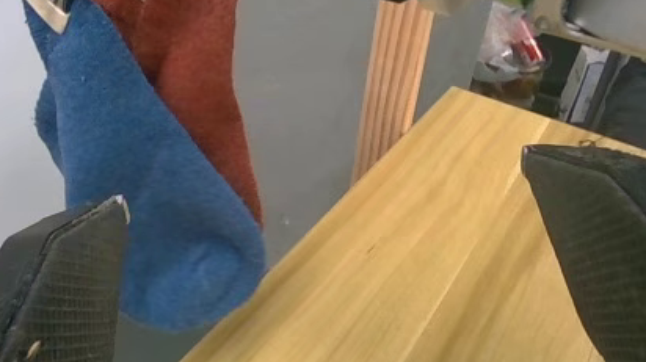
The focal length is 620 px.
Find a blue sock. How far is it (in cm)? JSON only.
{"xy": [113, 138], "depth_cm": 23.3}
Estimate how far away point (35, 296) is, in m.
0.071
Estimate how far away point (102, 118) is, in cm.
23.0
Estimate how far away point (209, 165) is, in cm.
24.8
